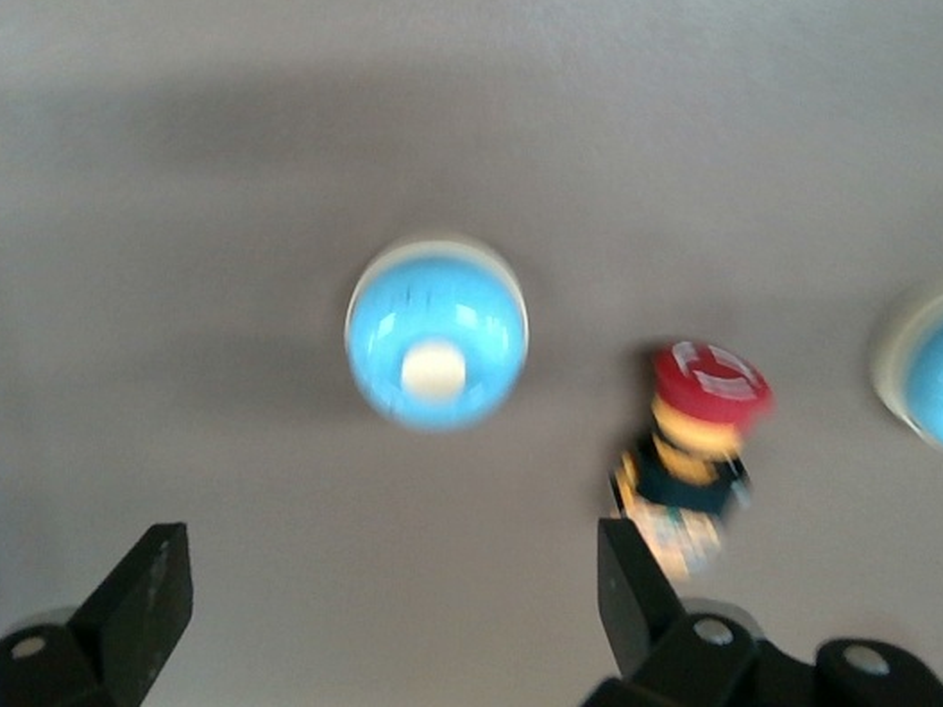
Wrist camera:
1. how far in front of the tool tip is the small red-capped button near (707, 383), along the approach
66 mm
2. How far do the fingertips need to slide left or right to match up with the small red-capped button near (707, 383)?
Right 100 mm
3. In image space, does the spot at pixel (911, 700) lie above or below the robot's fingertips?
Below
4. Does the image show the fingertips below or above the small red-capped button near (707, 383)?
Below
